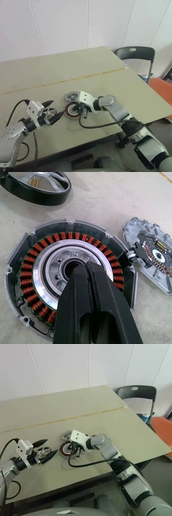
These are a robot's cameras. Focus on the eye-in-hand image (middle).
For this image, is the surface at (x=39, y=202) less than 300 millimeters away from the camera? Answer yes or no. yes
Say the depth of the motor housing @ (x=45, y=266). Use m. ~0.11 meters
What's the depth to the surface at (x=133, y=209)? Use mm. ~213 millimeters
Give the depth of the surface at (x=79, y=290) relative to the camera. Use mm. ~65 millimeters
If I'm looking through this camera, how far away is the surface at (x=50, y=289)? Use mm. ~100 millimeters
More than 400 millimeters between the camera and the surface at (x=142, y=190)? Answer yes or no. no
